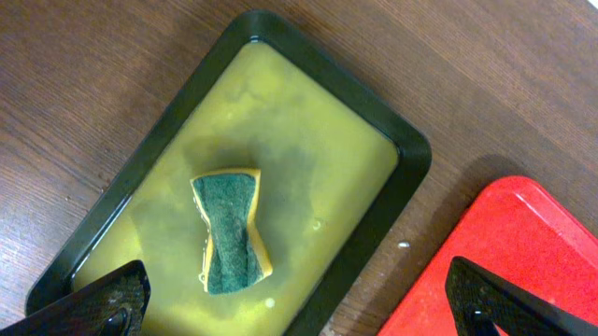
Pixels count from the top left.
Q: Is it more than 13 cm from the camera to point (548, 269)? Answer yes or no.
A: yes
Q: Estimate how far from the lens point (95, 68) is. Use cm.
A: about 23.8 cm
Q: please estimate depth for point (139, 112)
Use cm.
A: about 24.4 cm
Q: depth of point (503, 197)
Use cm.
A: about 30.3 cm
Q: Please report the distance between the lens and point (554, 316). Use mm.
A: about 63 mm
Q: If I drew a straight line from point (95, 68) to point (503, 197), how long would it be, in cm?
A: about 38.8 cm
